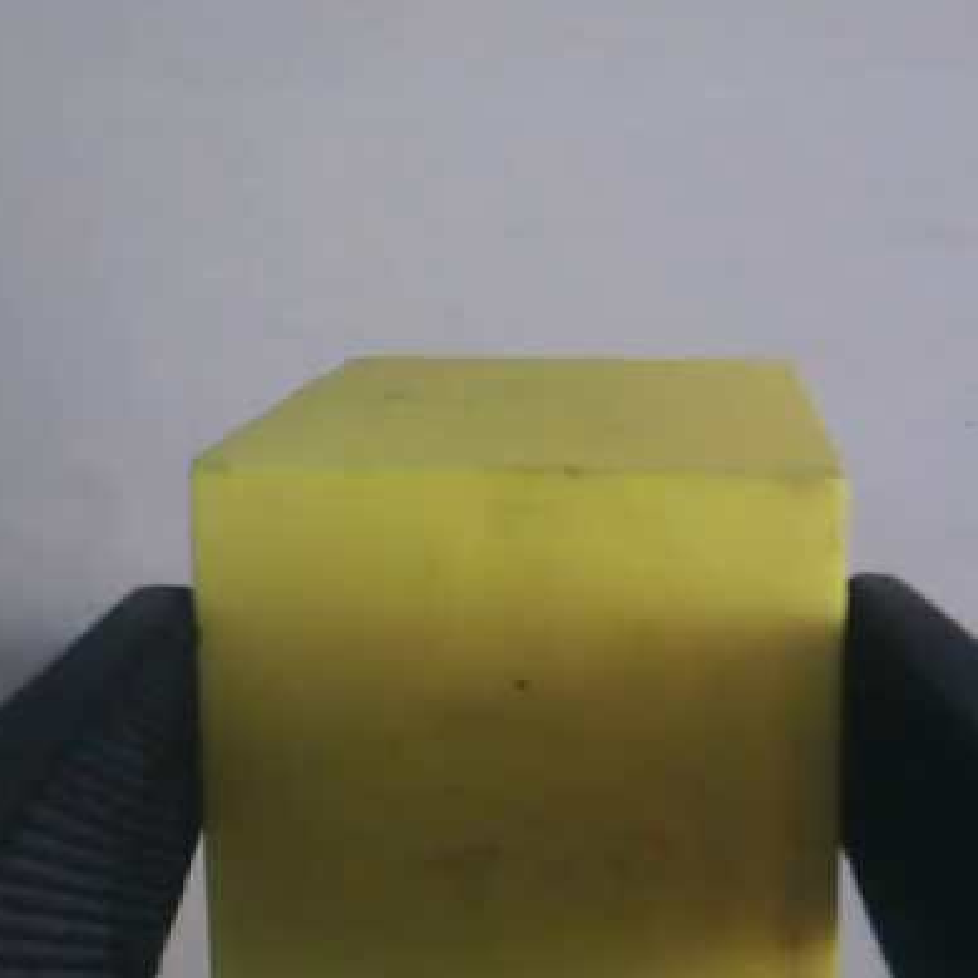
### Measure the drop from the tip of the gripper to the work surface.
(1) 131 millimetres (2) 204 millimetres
2

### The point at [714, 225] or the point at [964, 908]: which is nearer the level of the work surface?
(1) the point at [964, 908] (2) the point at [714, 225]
2

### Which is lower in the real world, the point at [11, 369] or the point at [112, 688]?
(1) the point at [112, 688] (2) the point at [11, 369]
2

